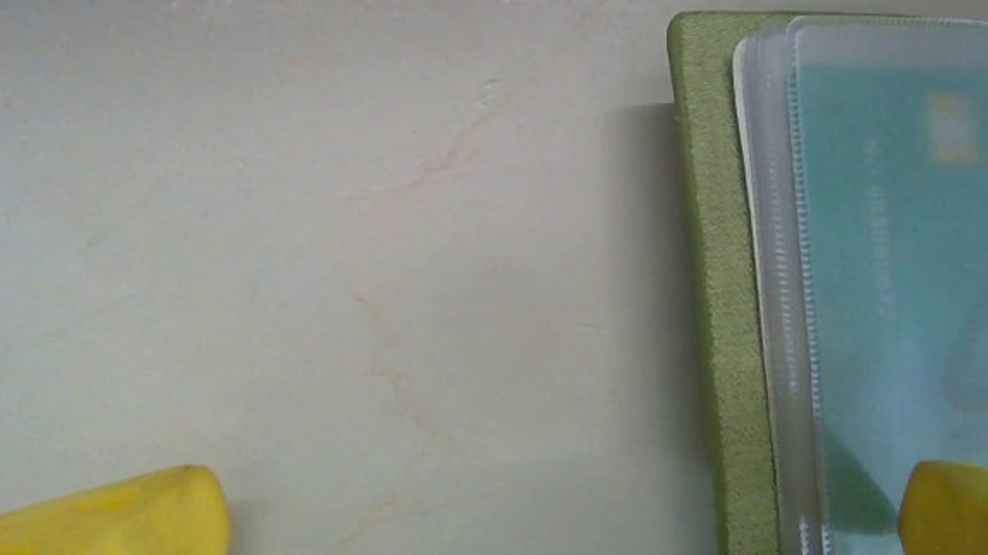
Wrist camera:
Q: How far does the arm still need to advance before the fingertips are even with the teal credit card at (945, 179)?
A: Close to 2.7cm.
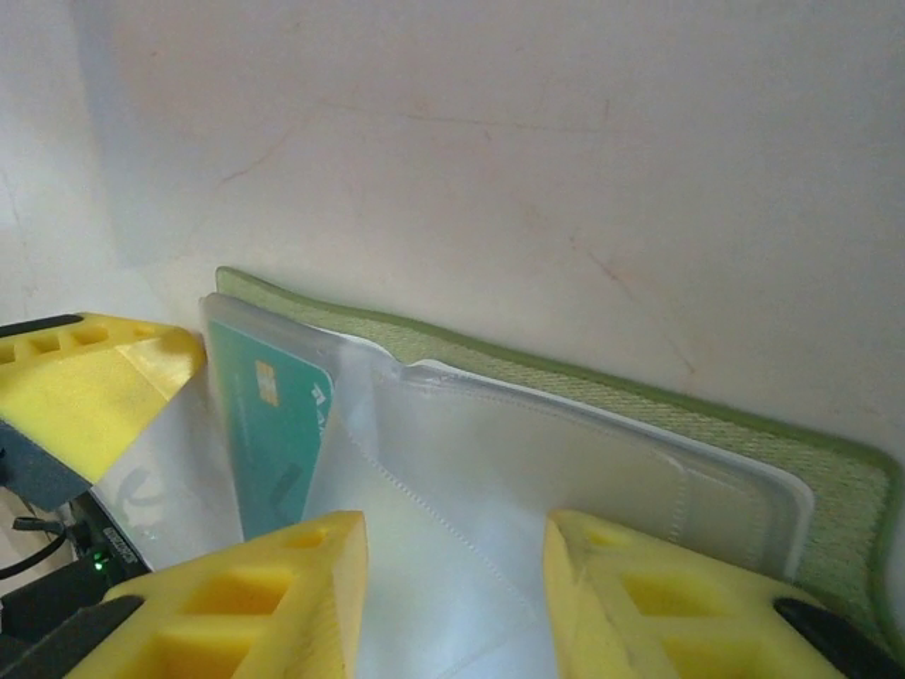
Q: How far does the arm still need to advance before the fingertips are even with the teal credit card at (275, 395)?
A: Close to 4.4cm.
